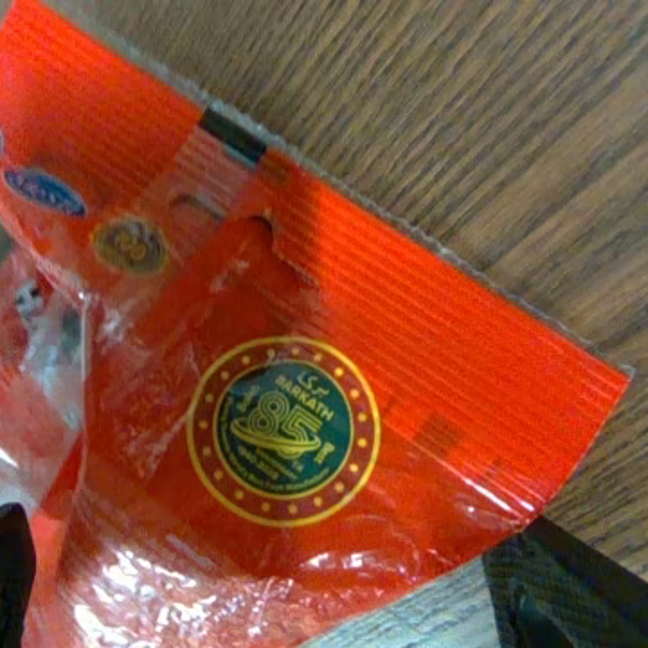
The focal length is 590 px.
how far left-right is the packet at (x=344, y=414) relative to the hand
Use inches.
right by 0.5 inches
